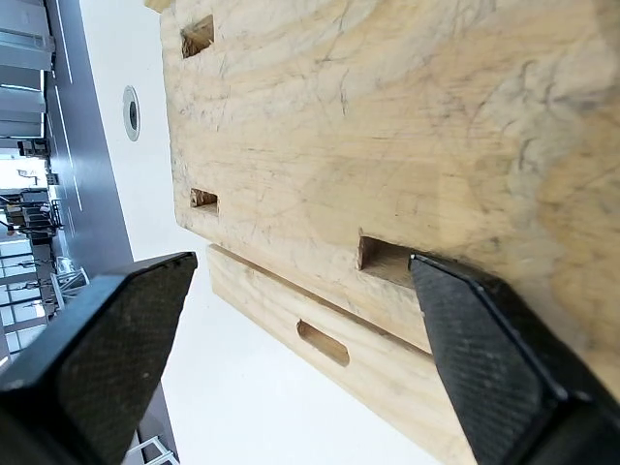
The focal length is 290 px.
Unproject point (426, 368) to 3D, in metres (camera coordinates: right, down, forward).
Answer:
(0.038, 0.039, 0.094)

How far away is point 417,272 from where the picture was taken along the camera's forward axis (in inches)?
3.29

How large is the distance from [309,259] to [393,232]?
0.039m

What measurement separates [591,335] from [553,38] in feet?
0.221

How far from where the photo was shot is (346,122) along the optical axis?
9.5 cm

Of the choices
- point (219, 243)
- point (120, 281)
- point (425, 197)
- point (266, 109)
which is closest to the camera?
point (120, 281)

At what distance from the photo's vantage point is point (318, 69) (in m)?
0.099

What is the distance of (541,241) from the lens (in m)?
0.075

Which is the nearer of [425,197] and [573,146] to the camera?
[573,146]

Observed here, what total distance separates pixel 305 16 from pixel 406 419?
0.479 ft

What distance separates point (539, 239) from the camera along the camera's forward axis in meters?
0.075

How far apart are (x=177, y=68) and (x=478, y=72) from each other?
154 millimetres

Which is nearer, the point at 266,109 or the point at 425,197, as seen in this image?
the point at 425,197

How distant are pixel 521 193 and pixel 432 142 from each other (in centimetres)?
2.7

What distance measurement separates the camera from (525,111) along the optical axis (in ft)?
0.231

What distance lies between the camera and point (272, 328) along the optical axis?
0.148 m

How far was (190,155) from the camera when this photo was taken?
0.168 metres

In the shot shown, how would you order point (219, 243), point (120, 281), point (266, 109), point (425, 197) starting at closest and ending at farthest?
1. point (120, 281)
2. point (425, 197)
3. point (266, 109)
4. point (219, 243)

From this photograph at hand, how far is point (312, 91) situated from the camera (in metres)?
0.102

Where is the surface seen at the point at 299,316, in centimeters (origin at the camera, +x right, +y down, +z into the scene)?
(-0.4, 3.0, 12.9)

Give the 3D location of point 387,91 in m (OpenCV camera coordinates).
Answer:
(0.024, -0.048, 0.091)

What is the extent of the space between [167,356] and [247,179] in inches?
3.24

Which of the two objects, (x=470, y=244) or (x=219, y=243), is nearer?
(x=470, y=244)
